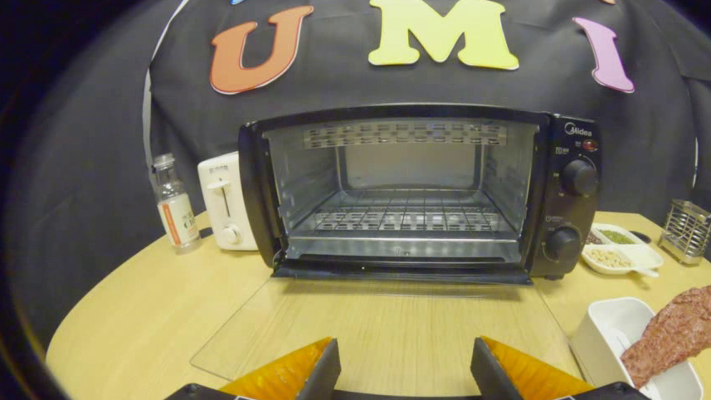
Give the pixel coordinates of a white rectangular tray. (x=604, y=345)
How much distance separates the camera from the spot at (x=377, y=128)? 302 millimeters
